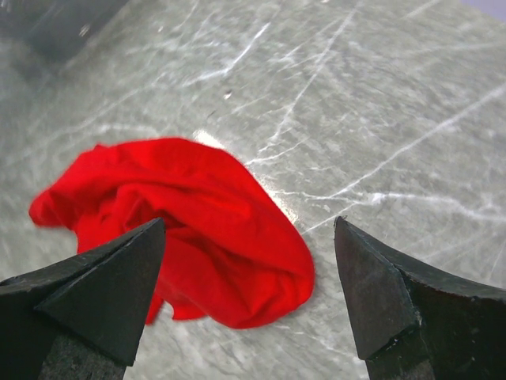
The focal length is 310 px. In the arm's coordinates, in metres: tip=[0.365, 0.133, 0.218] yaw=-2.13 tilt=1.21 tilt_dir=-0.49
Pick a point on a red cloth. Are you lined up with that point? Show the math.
Red cloth: at (238, 267)
Going straight down, the gripper lands at: (288, 260)
Error right in the image ~ -0.050 m
Error up in the image ~ -0.005 m
Image right, in the arm's axes = (cos(yaw), sin(yaw)) = (cos(-2.13), sin(-2.13)) = (-0.531, -0.848)
Image up, in the arm's axes = (-sin(yaw), cos(yaw)) = (0.848, -0.531)
Move = error right * image right + error up * image up = -0.050 * (-0.531, -0.848) + (-0.005) * (0.848, -0.531) = (0.022, 0.045) m
New position = tip + move = (0.365, 0.133) + (0.022, 0.045) = (0.387, 0.178) m
Length of the move = sqrt(0.022**2 + 0.045**2) = 0.050 m
Lined up (within 0.02 m)? 0.050 >= 0.02, so no
